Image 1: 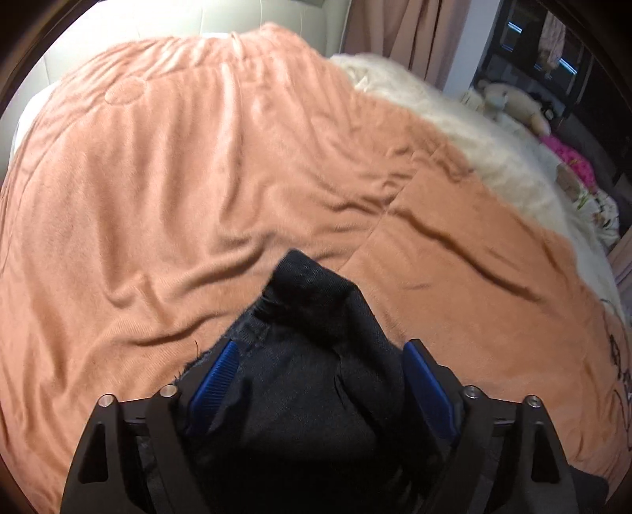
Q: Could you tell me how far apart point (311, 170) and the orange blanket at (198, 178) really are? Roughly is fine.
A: 11 centimetres
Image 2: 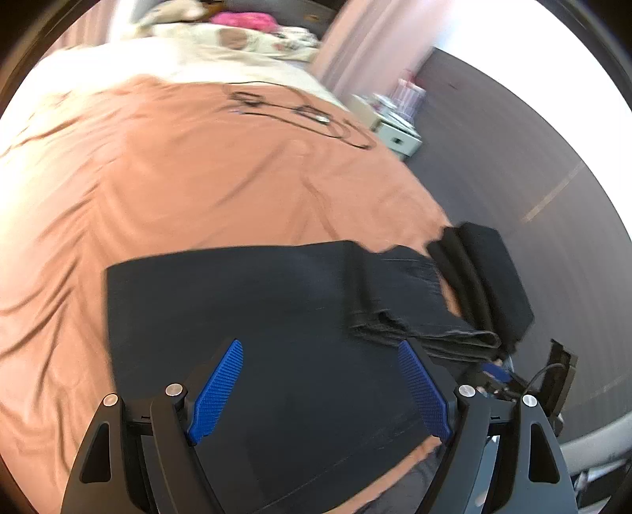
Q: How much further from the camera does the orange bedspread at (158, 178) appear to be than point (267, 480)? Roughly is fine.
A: 13 centimetres
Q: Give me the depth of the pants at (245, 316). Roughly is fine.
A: 21 centimetres
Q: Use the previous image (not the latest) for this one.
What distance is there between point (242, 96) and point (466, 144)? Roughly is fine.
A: 37 centimetres
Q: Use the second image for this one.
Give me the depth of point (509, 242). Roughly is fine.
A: 97 centimetres
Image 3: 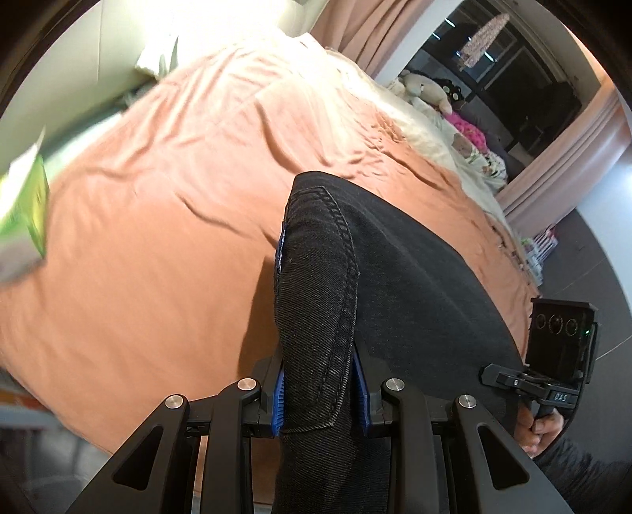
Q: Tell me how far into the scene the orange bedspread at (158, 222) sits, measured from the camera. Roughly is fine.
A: 21 centimetres
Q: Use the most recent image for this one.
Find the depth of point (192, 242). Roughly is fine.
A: 22 centimetres
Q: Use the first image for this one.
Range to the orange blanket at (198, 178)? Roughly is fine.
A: 18 centimetres
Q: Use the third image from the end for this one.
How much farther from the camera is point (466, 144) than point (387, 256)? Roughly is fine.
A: 14 centimetres
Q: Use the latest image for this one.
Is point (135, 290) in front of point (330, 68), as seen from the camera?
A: yes
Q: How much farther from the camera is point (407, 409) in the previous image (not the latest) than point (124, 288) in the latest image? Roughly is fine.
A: 7 centimetres
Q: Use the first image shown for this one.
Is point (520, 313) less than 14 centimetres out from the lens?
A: no
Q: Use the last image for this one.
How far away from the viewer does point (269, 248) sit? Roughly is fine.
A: 27 centimetres
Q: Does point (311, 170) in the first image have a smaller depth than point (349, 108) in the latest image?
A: yes
